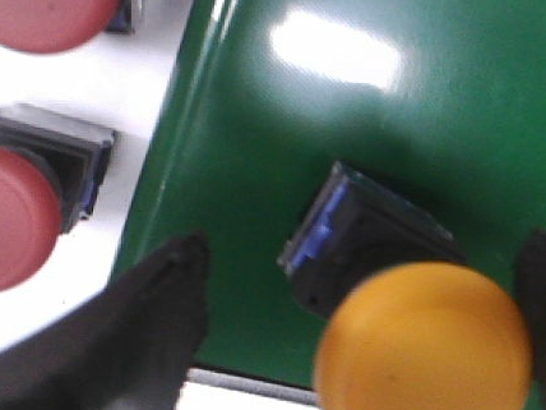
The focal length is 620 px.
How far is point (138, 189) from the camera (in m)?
0.171
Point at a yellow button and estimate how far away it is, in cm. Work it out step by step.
Location: (421, 381)
Edges: (315, 364), (530, 364)
Size in the image = 530 - 315 = 215 px
Real size ≈ 3.7 cm
Depth = focal length · real size / size in the image = 620 · 3.7 / 215 = 10.7 cm
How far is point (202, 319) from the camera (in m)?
0.116
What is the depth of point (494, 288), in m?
0.112
